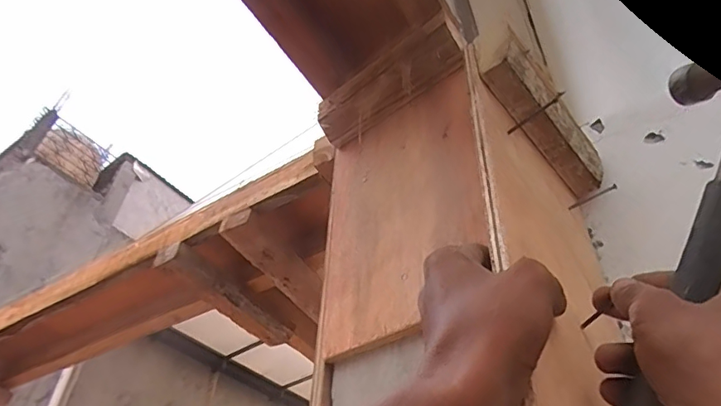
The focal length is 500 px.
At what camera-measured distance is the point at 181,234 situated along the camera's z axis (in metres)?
0.850

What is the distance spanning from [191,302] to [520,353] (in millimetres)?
883

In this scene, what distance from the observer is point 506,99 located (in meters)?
0.428

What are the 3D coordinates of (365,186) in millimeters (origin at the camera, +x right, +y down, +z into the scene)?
(5, -17, 521)

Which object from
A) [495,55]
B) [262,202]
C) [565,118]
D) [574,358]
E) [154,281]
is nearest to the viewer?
[574,358]

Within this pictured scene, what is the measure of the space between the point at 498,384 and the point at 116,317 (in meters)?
1.126

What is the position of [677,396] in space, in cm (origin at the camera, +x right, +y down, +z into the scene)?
(13.5, 8.3, 21.4)

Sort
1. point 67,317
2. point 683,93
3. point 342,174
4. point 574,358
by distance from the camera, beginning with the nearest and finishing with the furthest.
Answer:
point 574,358, point 683,93, point 342,174, point 67,317

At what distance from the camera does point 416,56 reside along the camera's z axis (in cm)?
54.0

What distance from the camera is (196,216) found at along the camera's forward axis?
858 mm

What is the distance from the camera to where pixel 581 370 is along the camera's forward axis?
28.2 centimetres

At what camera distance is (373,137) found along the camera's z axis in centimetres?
56.2

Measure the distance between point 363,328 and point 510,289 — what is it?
194mm

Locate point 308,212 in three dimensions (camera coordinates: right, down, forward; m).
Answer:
(-0.082, 0.015, 0.794)

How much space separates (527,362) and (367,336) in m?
0.188

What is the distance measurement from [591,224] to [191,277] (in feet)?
2.118

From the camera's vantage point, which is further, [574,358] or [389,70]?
[389,70]

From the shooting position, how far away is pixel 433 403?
0.205 m

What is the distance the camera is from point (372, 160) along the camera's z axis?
0.539 m

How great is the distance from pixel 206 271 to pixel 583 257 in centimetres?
63.5

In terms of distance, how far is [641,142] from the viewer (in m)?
0.513

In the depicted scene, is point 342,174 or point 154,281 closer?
point 342,174

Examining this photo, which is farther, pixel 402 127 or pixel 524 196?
pixel 402 127
